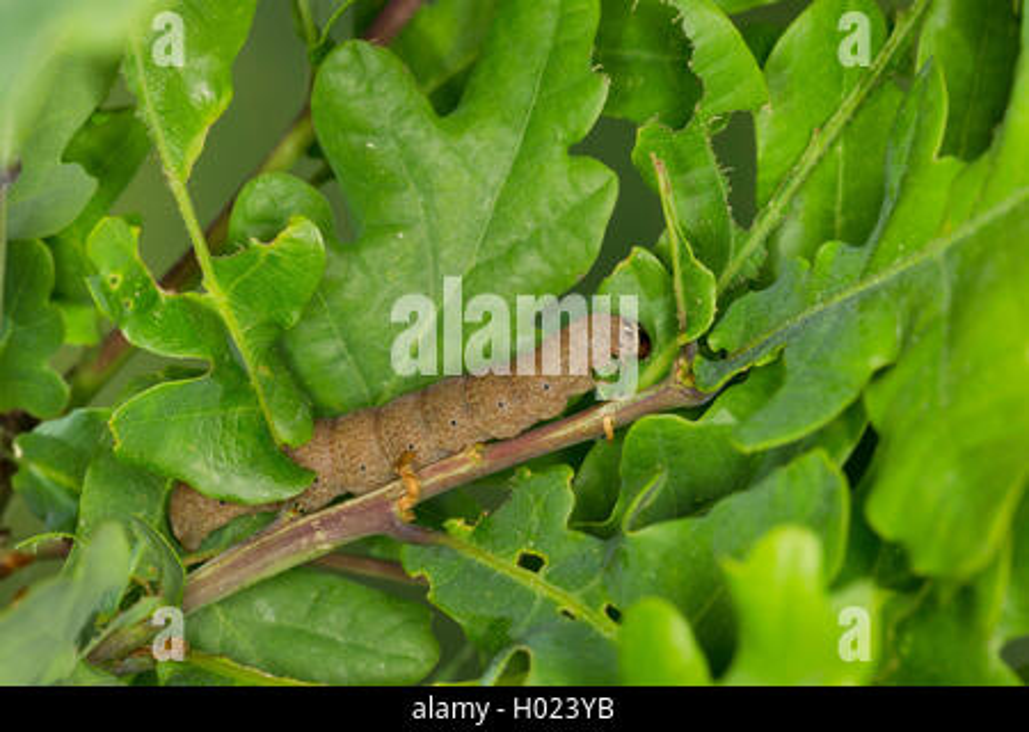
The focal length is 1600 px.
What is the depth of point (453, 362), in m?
0.129
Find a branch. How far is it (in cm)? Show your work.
Location: (383, 508)
Edges: (90, 659), (712, 394)
Size in the image = √((712 - 90)² + (659 - 394)²) = 676 px
True size ≈ 5.3 cm
Distance = focal length × true size / size in the image = 1600 × 5.3 / 676 = 12.5 cm
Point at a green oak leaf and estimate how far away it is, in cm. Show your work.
Location: (202, 406)
Edges: (117, 220), (248, 502)
Size in the image = √((248 - 117)² + (502 - 220)²) = 311 px
True size ≈ 2.4 cm
Distance = focal length × true size / size in the image = 1600 × 2.4 / 311 = 12.3 cm
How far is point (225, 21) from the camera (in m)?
0.117
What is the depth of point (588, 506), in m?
0.129
